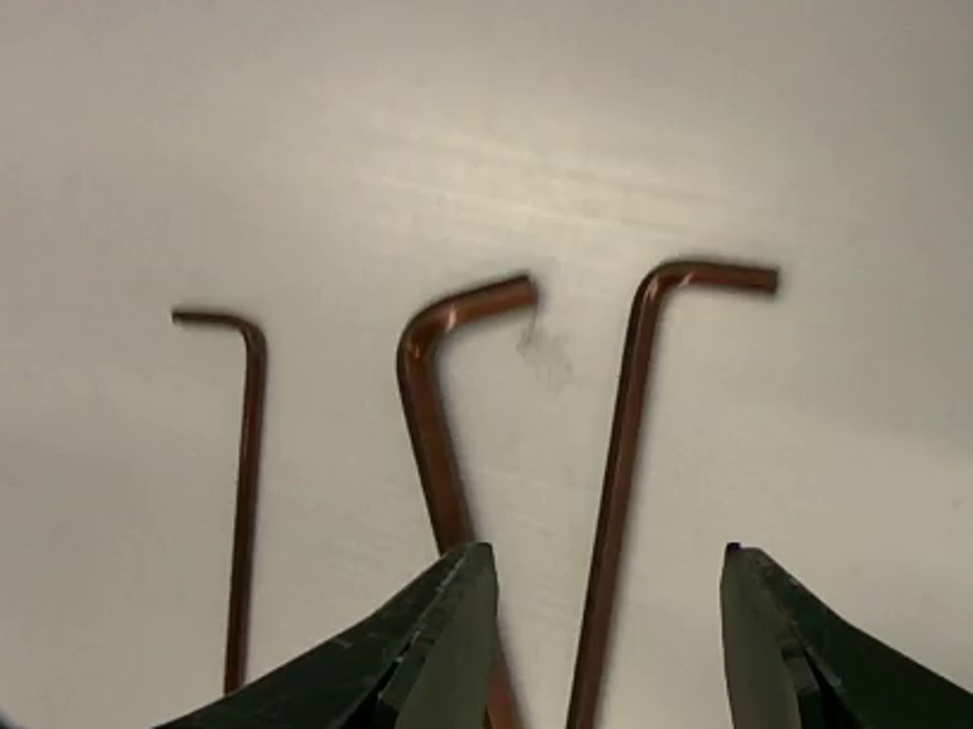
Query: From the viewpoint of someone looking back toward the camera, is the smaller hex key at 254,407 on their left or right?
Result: right
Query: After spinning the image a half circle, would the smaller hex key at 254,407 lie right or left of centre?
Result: right
